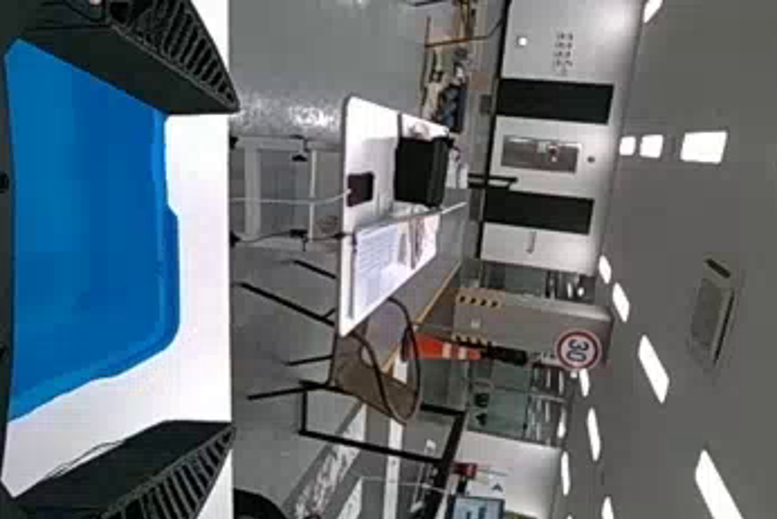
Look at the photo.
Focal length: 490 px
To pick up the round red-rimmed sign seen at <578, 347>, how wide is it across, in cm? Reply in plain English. The real width of the round red-rimmed sign seen at <578, 347> is roughly 43.1cm.
